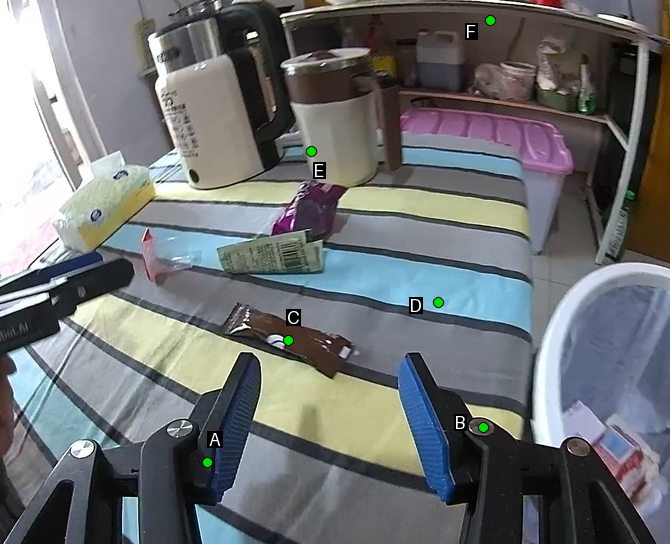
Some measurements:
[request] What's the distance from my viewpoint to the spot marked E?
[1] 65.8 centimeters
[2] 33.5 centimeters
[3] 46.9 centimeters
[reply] [2]
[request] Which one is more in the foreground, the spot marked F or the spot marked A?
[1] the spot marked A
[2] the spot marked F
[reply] [1]
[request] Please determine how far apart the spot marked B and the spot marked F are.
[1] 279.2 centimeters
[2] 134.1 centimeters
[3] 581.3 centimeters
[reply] [2]
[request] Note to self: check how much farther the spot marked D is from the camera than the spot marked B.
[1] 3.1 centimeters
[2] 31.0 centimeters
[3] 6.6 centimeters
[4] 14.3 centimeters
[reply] [4]
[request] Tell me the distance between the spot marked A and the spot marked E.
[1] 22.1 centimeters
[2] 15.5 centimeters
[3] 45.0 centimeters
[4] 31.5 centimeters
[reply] [4]
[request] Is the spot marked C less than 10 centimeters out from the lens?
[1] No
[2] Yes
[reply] [1]
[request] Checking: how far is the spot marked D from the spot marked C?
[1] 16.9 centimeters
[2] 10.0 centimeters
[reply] [2]
